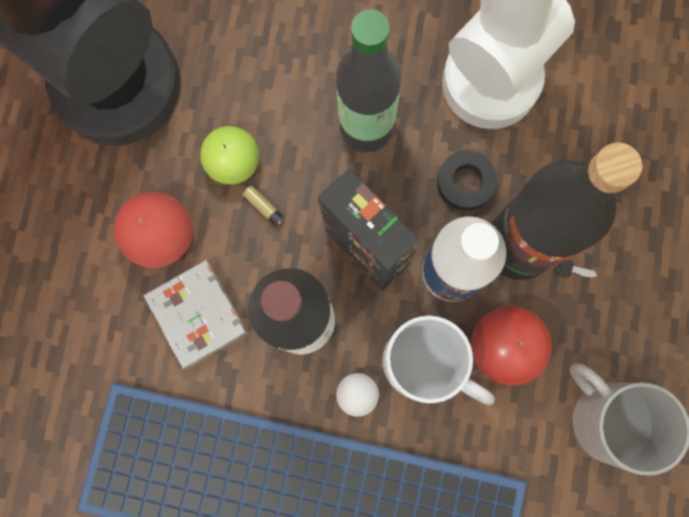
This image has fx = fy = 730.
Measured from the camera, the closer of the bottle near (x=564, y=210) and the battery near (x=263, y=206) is the bottle.
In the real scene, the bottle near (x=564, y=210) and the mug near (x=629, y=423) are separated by thirty-one centimetres, point to point.
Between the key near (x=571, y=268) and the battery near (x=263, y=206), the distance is thirty-three centimetres.
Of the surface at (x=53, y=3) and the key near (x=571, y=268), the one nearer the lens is the surface at (x=53, y=3).
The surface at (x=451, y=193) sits seventy-seven centimetres from the camera.
